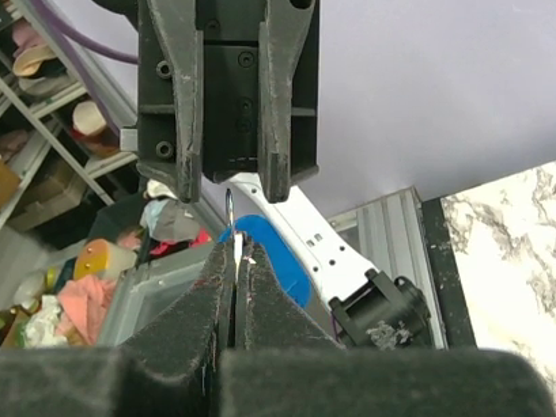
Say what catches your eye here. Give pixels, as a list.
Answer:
- key (231, 212)

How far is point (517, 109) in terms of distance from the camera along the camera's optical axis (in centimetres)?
70.9

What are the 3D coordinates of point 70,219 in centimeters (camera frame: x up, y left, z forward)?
(-5.7, 109.9, 279.0)

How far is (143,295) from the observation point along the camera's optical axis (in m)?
0.970

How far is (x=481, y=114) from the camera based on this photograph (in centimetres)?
71.9

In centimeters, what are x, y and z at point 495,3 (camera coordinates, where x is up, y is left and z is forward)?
(23.9, -25.3, 61.5)

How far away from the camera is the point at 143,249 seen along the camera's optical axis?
2.258 metres

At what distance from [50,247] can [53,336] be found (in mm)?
1165

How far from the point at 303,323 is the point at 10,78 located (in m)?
2.696

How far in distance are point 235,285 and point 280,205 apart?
0.441 metres

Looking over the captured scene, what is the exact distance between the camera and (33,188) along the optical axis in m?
2.602

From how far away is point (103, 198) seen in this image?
2688 mm

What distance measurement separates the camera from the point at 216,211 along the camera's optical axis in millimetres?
854

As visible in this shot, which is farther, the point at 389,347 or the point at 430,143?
the point at 430,143

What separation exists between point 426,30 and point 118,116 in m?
0.414

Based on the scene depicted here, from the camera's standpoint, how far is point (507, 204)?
2.318 ft

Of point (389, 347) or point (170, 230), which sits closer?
point (389, 347)

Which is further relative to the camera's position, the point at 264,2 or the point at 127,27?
the point at 127,27
